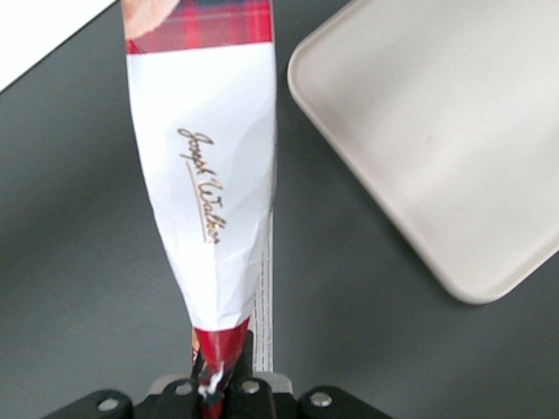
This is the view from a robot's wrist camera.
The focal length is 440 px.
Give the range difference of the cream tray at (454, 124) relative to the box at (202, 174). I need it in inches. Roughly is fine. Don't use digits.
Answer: ten inches
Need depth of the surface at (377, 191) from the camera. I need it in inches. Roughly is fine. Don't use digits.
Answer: fifteen inches
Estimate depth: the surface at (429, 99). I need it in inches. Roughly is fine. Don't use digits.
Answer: fifteen inches
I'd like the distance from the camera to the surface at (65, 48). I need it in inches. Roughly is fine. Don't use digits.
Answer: fourteen inches
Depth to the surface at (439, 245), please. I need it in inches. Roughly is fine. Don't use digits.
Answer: fifteen inches
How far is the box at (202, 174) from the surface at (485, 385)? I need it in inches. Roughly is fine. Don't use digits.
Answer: fourteen inches
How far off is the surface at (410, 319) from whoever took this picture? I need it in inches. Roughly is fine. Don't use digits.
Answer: fifteen inches
